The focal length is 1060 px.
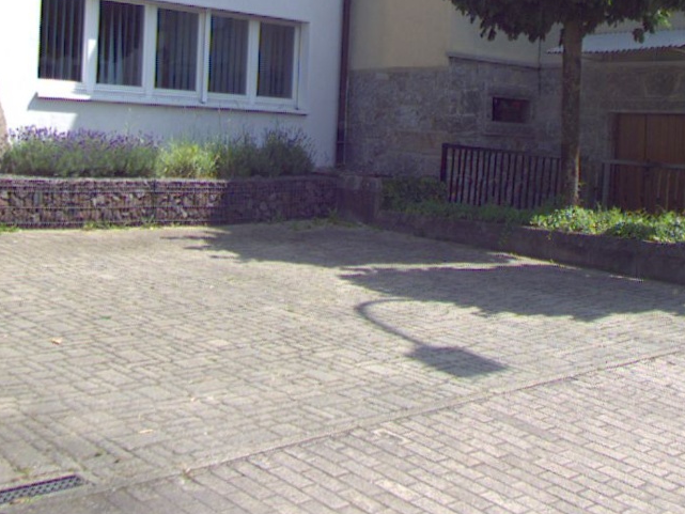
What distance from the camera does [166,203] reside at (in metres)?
11.2

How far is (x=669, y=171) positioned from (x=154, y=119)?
6556mm

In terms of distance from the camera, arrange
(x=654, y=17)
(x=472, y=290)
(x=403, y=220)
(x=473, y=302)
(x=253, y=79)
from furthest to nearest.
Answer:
(x=253, y=79), (x=403, y=220), (x=654, y=17), (x=472, y=290), (x=473, y=302)

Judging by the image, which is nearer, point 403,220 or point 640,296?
point 640,296

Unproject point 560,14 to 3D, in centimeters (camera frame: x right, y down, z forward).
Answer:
(214, -232, 1046)

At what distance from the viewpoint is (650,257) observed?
9869 mm

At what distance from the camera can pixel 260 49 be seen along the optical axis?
16.1 m

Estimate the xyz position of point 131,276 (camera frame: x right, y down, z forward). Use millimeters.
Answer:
(-1607, 138, 8036)

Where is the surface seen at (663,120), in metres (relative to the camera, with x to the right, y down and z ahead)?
(4.08, -1.71, 13.77)

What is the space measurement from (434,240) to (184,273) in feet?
12.0

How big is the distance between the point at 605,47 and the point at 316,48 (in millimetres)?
3897

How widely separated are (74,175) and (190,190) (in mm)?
1359

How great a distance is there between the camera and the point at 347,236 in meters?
11.2

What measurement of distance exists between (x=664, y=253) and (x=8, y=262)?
5708mm

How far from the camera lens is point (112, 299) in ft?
23.2

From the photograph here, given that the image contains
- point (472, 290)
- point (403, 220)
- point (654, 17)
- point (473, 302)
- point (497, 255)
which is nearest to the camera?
point (473, 302)

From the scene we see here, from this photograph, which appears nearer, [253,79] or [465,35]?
[465,35]

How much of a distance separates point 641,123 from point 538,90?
1539mm

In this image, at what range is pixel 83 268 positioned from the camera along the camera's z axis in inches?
323

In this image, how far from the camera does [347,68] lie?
14.9 m

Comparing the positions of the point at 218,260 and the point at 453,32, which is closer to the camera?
the point at 218,260

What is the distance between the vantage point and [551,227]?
10.8m

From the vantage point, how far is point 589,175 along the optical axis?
39.4 feet
